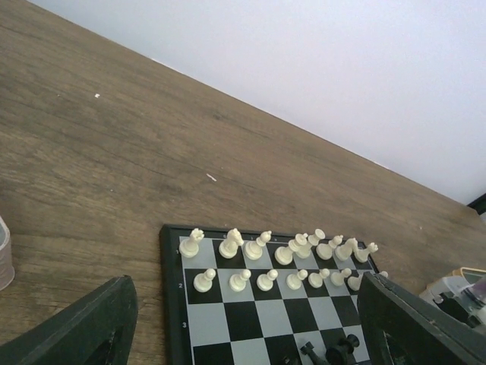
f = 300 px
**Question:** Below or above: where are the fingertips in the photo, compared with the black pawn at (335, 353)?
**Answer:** In the photo, the fingertips are above the black pawn at (335, 353).

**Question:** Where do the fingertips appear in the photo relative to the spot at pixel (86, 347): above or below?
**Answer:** The fingertips appear above the spot at pixel (86, 347) in the photo.

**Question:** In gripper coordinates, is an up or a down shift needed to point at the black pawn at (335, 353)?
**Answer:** It's down in the gripper's frame.

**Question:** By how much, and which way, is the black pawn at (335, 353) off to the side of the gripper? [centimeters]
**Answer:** Looks like 7.9 centimeters right.

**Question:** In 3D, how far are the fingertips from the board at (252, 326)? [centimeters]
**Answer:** roughly 17.9 centimeters

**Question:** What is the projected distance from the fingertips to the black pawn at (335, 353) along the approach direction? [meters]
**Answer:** I'd say 0.104 meters.

